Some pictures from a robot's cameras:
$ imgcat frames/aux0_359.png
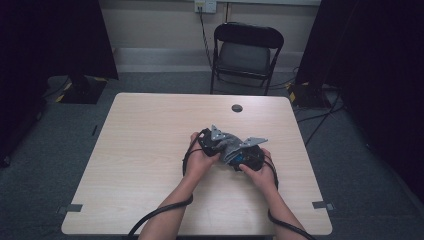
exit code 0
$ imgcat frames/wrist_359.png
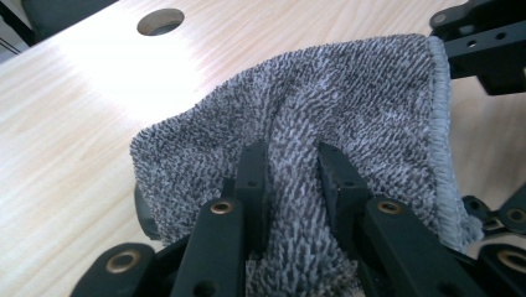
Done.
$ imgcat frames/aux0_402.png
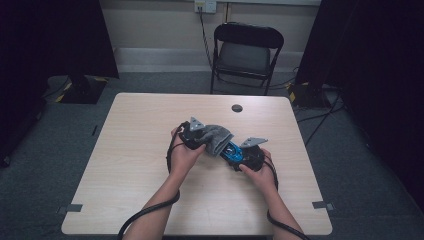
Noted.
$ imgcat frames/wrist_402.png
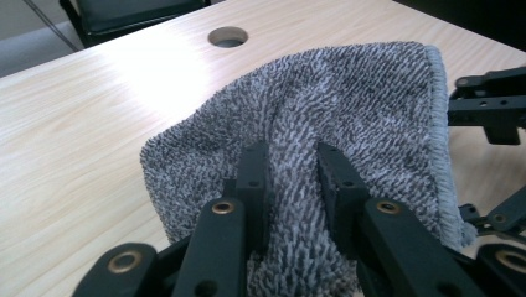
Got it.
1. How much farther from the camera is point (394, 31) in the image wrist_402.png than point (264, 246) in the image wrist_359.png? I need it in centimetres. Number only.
26.6
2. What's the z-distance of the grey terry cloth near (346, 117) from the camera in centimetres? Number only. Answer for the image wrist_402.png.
10.7
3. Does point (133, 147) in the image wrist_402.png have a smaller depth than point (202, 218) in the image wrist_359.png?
no
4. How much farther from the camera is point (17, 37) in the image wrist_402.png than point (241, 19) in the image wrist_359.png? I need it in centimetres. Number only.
88.0
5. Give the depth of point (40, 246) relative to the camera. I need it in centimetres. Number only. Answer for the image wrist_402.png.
17.4
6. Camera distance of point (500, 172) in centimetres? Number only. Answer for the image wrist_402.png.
21.4
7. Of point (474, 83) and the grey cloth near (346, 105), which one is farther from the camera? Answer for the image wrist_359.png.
point (474, 83)
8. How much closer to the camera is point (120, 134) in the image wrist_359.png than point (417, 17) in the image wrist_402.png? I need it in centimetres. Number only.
17.2
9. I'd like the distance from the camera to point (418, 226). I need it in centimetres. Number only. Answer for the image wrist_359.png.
6.1
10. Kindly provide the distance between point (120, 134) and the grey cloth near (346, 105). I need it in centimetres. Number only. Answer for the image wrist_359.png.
16.4
